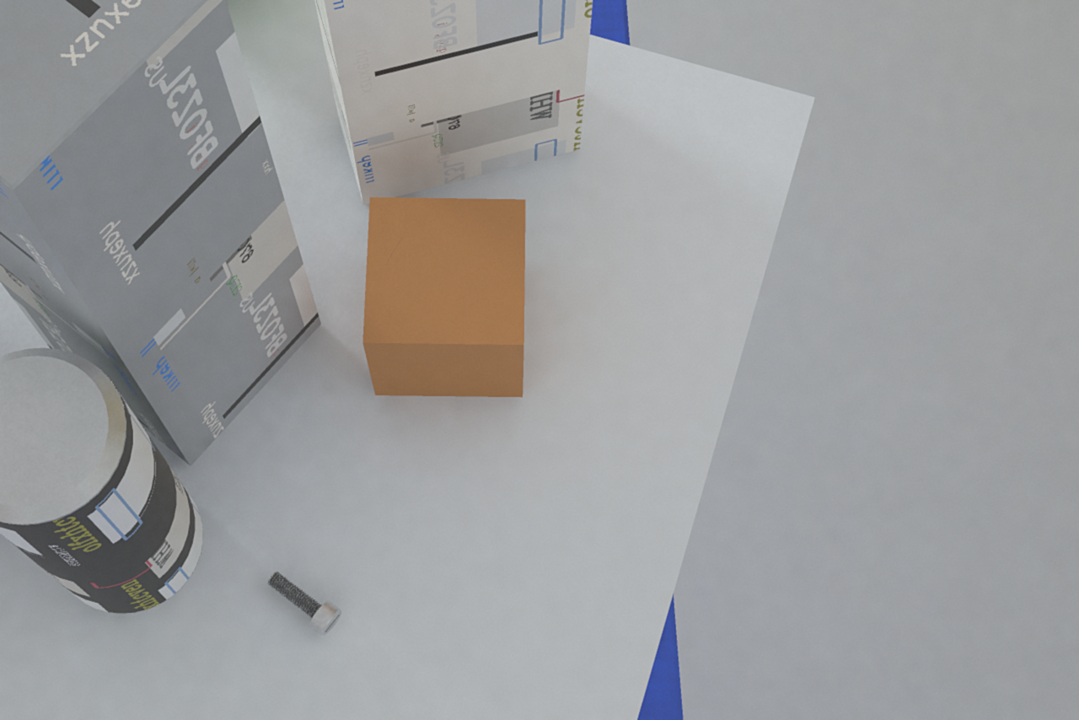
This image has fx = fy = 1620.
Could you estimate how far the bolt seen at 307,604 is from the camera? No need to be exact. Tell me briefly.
Roughly 57 centimetres.
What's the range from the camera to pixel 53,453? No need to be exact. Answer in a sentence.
Pixel 53,453 sits about 46 centimetres away.
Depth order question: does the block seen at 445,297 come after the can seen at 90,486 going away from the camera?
yes
